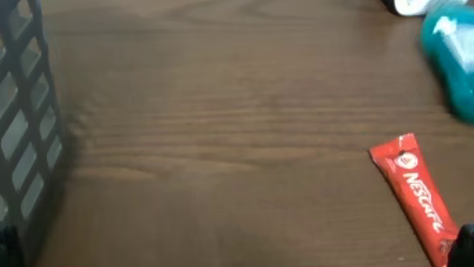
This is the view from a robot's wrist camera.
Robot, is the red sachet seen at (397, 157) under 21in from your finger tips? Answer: yes
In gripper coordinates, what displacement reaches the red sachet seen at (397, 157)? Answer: right by 4.5in, down by 4.3in and forward by 7.5in
